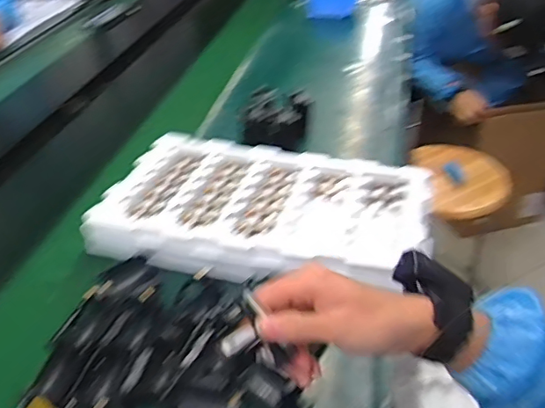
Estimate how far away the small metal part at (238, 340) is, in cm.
42.0
